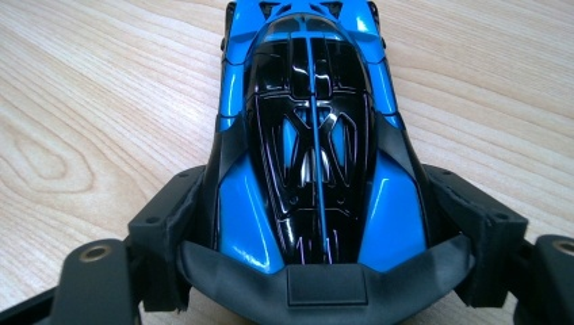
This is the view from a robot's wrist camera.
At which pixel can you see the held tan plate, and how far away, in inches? I don't see any held tan plate in this image.
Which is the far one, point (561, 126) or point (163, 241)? point (561, 126)
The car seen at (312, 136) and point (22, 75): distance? 6.2 inches
